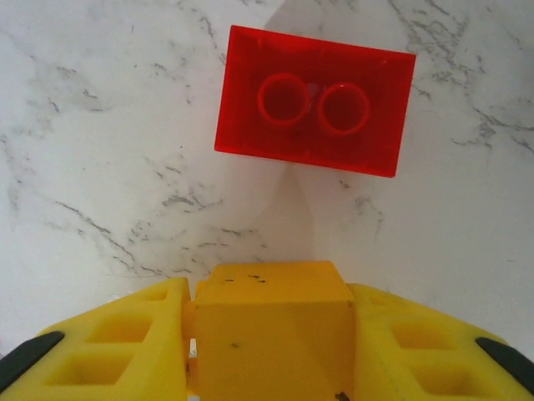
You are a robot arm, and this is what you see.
Q: To get to the plain yellow plastic block near (271, 330), what vertical direction in the photo does the translucent red plastic brick near (316, 100) need to move in?
A: Down
Q: Given a 0.06 meters finger opening, is the translucent red plastic brick near (316, 100) too wide? Answer yes or no.
A: No
